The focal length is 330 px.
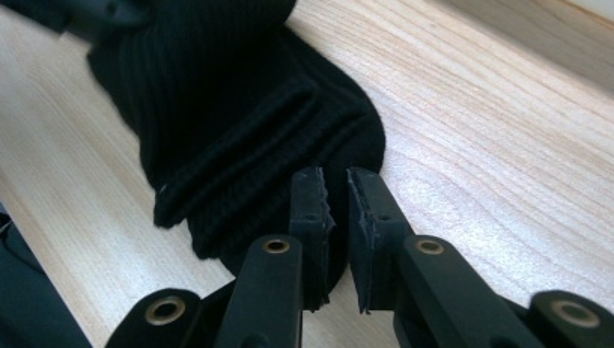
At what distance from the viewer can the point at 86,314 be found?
0.447 feet

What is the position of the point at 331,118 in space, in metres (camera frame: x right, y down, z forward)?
(0.007, -0.017, 0.098)

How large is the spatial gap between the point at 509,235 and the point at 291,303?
93 mm

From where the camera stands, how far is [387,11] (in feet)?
0.456

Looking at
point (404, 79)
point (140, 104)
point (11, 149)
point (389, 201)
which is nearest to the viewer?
point (389, 201)

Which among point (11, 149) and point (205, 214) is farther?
point (11, 149)

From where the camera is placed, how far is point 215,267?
129 millimetres

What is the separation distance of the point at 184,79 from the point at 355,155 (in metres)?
0.058

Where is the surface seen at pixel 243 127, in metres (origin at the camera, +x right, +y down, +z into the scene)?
(-0.019, -0.014, 0.099)

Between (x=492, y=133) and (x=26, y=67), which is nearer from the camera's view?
(x=492, y=133)

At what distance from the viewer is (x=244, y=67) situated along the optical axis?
0.107 m

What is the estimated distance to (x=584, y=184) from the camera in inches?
4.22

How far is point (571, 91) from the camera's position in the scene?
4.53 inches

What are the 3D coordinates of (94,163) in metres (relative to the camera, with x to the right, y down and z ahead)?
(-0.102, -0.005, 0.155)

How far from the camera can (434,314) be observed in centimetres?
4.9

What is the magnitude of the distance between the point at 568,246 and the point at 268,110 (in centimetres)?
10.4

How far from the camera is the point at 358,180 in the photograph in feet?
0.282

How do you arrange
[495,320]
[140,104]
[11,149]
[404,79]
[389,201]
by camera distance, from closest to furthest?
[495,320] → [389,201] → [140,104] → [404,79] → [11,149]

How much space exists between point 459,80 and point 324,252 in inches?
3.77

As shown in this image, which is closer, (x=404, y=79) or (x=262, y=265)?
(x=262, y=265)

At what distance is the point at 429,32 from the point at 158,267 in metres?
0.147

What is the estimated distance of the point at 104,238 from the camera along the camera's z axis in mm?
143

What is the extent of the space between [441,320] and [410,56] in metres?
0.112
